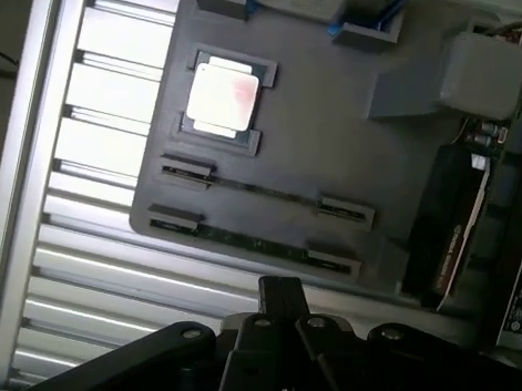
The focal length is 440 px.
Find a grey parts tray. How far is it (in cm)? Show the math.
Pixel: (267, 170)
Endpoints: (272, 265), (326, 29)
Size in pixels = √((326 - 272)² + (265 - 29)²) = 242 px
Physical size ≈ 16.7 cm
Depth = focal length · physical size / size in pixels = 440 · 16.7 / 242 = 30.4 cm
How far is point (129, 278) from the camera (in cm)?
32.0
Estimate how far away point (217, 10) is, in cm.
28.5
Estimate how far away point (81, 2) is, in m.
0.305
